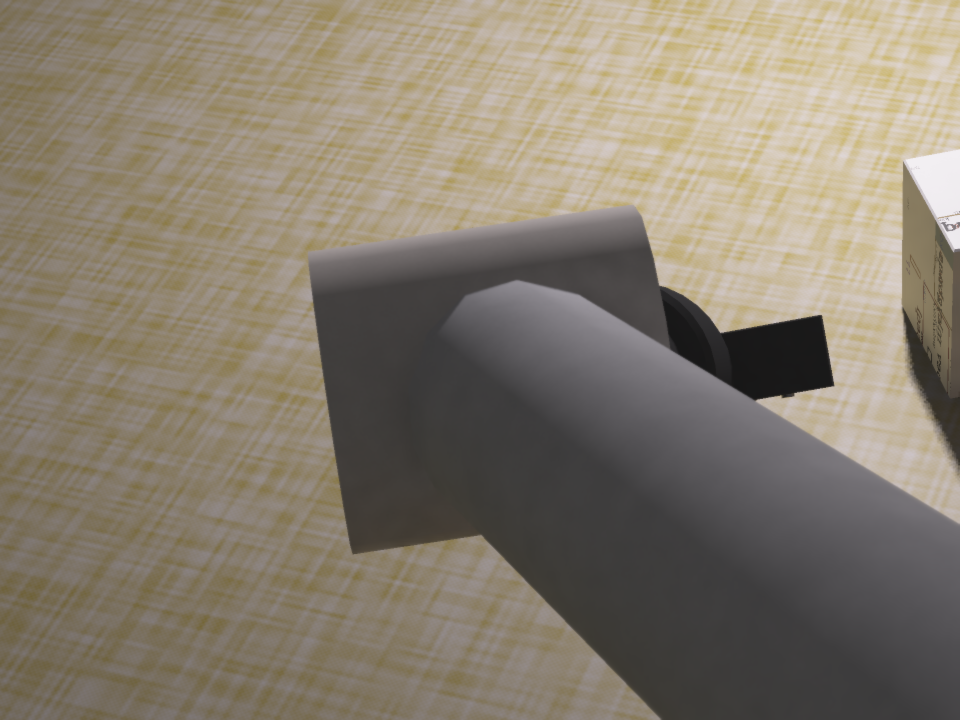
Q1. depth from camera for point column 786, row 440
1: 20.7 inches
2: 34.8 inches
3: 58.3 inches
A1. 1

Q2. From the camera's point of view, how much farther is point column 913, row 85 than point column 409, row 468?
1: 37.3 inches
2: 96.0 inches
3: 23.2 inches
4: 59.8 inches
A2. 3

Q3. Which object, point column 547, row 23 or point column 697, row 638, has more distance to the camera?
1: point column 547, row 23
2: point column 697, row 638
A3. 1

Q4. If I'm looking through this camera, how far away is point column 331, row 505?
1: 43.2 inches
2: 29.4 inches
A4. 1

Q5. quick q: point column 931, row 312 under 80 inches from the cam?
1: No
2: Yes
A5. 2

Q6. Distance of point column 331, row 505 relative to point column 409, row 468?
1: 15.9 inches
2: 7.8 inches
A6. 1

